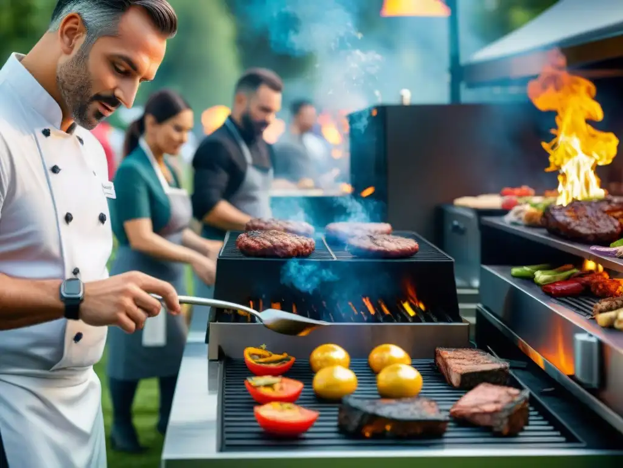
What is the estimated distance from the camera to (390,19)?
12.5 metres

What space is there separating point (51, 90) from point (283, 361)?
1001 mm

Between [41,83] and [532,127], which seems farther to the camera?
[532,127]

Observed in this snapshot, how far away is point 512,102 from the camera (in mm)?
4078

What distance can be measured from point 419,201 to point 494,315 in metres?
1.66

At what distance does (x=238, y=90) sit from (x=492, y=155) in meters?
1.72

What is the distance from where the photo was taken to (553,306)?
6.73 ft

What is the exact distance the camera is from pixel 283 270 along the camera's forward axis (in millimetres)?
2314

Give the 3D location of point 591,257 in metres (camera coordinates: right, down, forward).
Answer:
(0.83, 0.07, 2.05)

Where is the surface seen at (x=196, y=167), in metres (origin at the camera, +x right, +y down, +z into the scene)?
(-0.74, -0.42, 4.47)

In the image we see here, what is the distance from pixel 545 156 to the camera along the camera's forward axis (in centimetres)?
410

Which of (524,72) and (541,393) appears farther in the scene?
(524,72)

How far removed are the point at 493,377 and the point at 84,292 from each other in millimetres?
1059

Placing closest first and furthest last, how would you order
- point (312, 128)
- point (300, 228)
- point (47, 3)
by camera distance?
point (300, 228) < point (312, 128) < point (47, 3)

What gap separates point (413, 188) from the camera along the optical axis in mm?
4125

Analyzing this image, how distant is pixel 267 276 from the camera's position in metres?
2.32

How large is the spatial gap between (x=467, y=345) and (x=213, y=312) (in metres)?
0.86

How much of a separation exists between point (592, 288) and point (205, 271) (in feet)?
7.41

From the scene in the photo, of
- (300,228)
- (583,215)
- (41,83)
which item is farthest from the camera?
(300,228)

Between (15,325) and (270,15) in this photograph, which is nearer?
(15,325)

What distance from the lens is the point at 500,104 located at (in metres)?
4.07

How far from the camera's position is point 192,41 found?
1438 cm

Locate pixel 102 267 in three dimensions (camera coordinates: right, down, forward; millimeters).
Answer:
(-642, 104, 2137)
